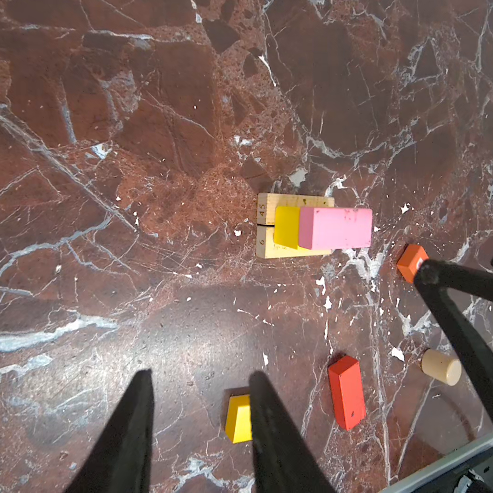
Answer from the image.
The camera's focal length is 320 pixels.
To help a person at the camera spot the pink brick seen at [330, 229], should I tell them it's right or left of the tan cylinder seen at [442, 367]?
left
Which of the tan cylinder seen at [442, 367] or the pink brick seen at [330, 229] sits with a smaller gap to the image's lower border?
the tan cylinder
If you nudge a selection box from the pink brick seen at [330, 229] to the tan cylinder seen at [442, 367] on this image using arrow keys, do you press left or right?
right
